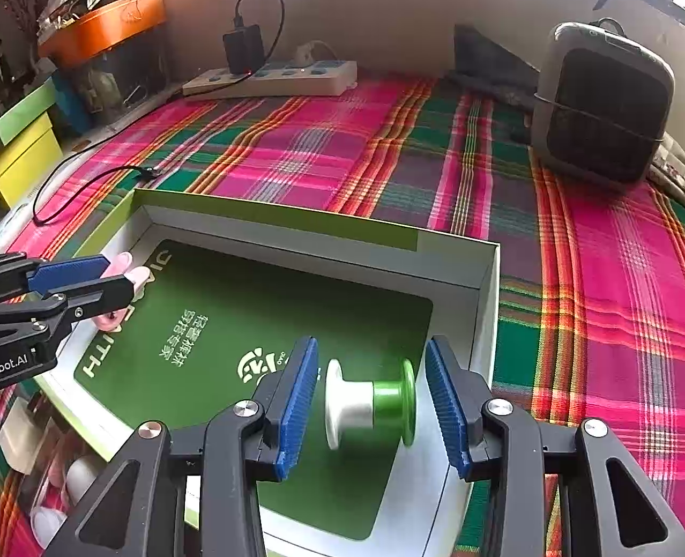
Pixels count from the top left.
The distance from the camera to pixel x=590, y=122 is 7.0 in.
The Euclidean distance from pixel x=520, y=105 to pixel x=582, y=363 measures 12.1 in.
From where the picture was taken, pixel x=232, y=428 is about 2.9 in away.
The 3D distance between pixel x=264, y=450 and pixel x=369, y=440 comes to 2.6 in.
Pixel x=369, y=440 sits 4.9 in from the camera.
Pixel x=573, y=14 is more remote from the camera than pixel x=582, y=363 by 3.5 in.
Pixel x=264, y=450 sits 2.8 in from the camera.
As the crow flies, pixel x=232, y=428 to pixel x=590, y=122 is 11.2 in.
